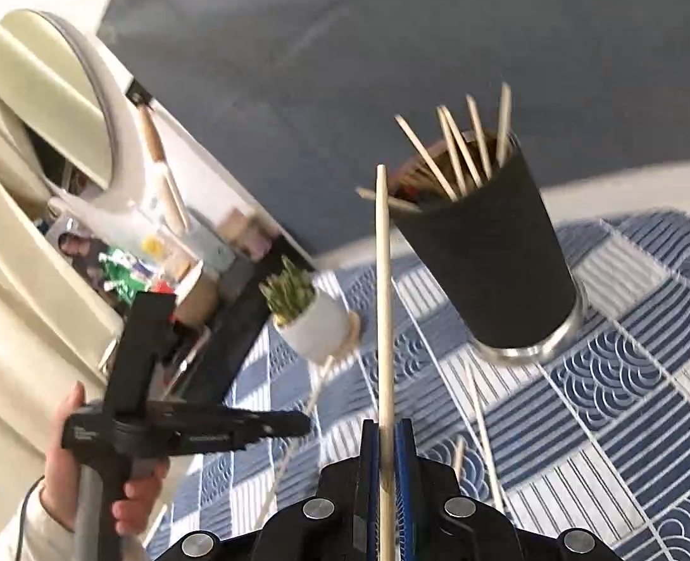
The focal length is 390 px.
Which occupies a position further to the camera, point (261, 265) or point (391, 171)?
point (261, 265)

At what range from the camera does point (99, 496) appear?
192mm

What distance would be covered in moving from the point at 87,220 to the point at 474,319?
3.928 ft

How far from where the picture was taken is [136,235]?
927mm

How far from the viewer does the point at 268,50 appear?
430 mm

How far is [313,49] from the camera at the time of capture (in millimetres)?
407

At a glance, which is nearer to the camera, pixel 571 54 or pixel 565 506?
pixel 565 506

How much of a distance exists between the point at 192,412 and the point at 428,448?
18.8cm

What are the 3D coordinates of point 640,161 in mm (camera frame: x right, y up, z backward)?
(318, 147, -325)

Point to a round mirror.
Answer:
(56, 92)

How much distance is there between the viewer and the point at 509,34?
30.3 cm

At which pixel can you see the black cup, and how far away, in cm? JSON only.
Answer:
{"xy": [490, 269], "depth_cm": 24.7}

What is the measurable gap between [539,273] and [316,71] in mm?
355

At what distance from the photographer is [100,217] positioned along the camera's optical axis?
99.4cm

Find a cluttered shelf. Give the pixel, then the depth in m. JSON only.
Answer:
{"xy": [157, 256], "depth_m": 0.859}

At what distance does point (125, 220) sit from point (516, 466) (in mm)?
1029

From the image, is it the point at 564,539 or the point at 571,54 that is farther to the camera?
the point at 571,54

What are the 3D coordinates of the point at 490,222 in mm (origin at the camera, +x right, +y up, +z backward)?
(88, 37, -226)

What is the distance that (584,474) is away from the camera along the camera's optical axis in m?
0.194

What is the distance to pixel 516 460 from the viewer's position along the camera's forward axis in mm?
235
